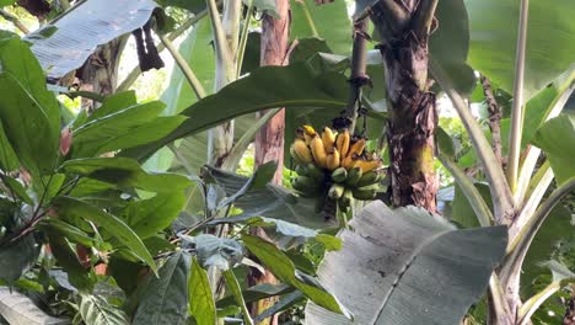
Q: What is the distance between the camera and the thin branch at [479, 147]?
A: Looks like 4.30 m.
Q: Which is farther away in this picture, the banana bunch or the leaf stem at [184, 68]?
A: The leaf stem is more distant.
Q: Does the spot at pixel [25, 142] lie farther from the camera than the large green leaf at [257, 99]? (yes/no)
A: no
